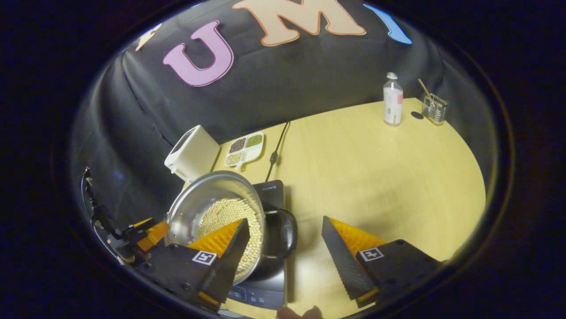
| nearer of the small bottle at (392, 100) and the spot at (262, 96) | small bottle at (392, 100) |
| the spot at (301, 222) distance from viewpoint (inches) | 10.3 |
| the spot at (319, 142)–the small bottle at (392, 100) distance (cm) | 27.4 |
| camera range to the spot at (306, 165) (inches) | 14.2 |
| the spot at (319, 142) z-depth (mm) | 402 |
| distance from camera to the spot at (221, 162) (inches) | 19.0 |
